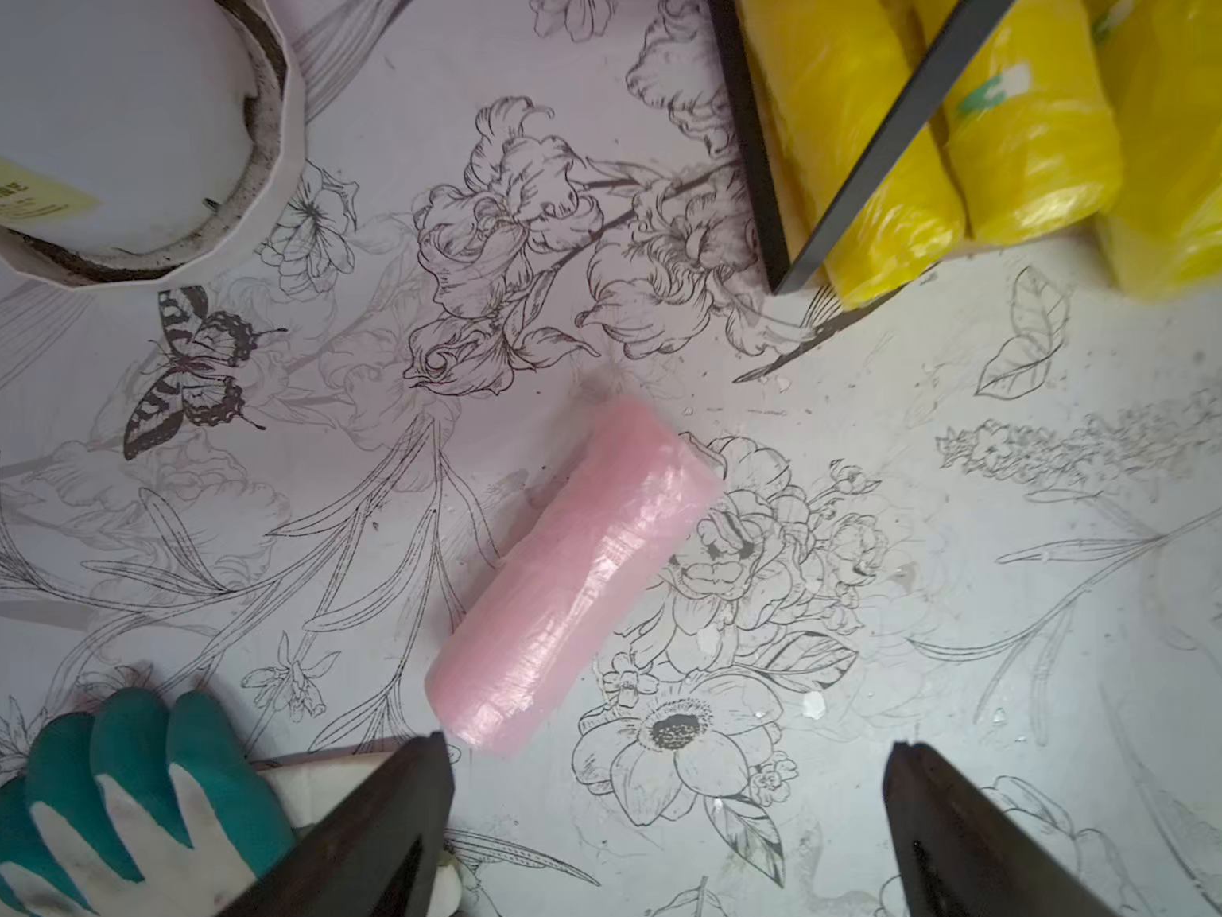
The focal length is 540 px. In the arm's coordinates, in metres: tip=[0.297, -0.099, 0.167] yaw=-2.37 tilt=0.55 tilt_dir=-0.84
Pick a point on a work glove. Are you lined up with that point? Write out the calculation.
Work glove: at (100, 816)
Spot straight below the gripper: (666, 612)
Error right in the picture ≈ -0.230 m
Error up in the picture ≈ -0.070 m
Picture right, in the arm's axes = (cos(yaw), sin(yaw)) = (cos(-2.37), sin(-2.37)) = (-0.717, -0.697)
Picture up, in the arm's axes = (-sin(yaw), cos(yaw)) = (0.697, -0.717)
Move = error right × picture right + error up × picture up = -0.230 × (-0.717, -0.697) + (-0.070) × (0.697, -0.717) = (0.116, 0.211) m
Goal = tip + move = (0.297, -0.099) + (0.116, 0.211) = (0.413, 0.112) m
Length of the move = √(0.116² + 0.211²) = 0.241 m
Lined up (within 0.02 m)? 0.241 ≥ 0.02, so no
